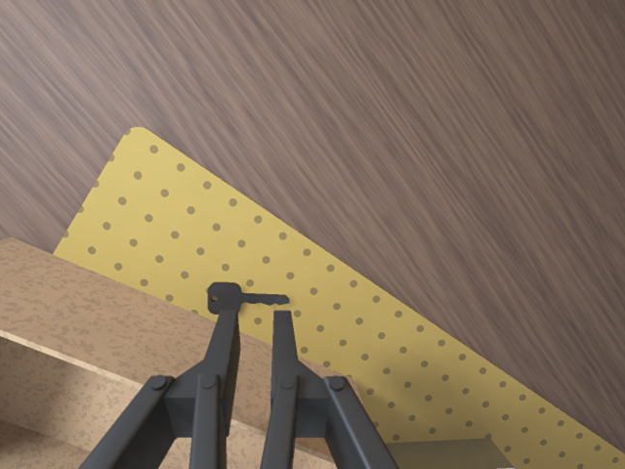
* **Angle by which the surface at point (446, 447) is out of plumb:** 0 deg
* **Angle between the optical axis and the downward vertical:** 12 deg
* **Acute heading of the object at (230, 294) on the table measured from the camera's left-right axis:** 4 deg
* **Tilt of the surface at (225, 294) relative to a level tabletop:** 0 deg
